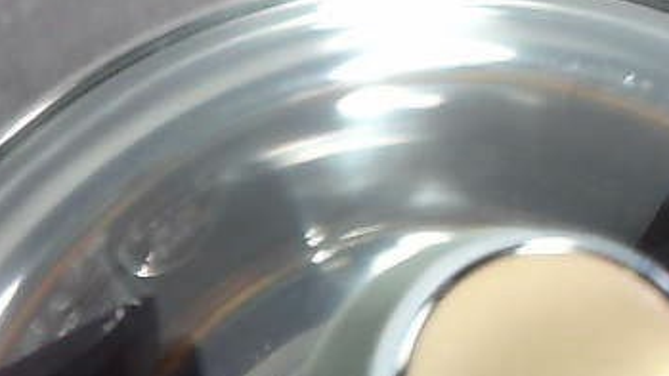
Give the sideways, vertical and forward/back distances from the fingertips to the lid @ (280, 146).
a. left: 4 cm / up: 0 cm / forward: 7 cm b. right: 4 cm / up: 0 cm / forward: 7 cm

a.

